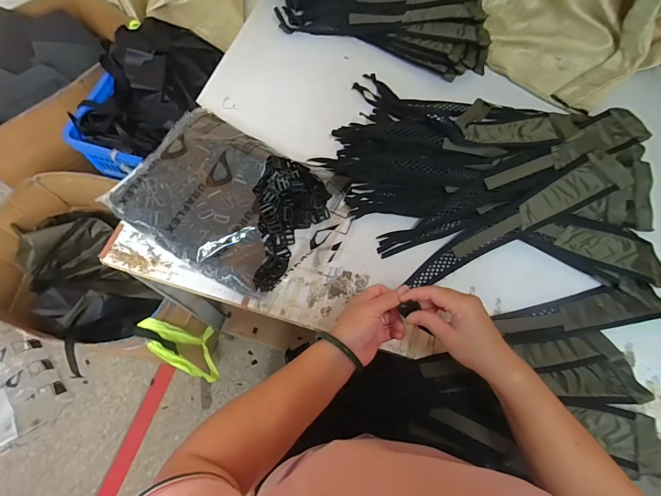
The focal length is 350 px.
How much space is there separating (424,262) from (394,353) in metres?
0.165

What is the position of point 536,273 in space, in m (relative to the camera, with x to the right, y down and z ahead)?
(0.360, 0.044, 0.619)

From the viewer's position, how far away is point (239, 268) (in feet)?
1.885

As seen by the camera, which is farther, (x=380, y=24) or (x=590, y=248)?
(x=380, y=24)

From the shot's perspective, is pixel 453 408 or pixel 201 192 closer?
pixel 453 408

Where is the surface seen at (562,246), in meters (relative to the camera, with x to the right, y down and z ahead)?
(0.396, -0.002, 0.605)

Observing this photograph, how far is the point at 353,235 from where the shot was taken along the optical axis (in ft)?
2.075

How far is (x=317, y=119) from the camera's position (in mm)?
737

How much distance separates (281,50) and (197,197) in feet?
1.448

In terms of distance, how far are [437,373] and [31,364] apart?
130.2 centimetres

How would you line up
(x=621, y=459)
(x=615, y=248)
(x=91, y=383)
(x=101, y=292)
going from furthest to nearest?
(x=91, y=383) > (x=101, y=292) > (x=615, y=248) > (x=621, y=459)

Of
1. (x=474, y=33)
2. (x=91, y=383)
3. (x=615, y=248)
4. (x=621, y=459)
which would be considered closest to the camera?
(x=621, y=459)

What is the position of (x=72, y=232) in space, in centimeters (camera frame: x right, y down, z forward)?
(-73.3, -4.5, 100.6)

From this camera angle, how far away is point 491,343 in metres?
0.396

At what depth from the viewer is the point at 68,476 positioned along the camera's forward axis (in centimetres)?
108.1

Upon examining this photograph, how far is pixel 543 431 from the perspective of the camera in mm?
378

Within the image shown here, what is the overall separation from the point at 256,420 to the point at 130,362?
1.053 meters

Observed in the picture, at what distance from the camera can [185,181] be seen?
0.615 metres

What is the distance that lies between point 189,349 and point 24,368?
0.576 meters

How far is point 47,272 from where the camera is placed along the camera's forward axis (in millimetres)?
993

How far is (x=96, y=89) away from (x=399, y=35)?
786 millimetres

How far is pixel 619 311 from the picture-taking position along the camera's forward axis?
22.78 inches
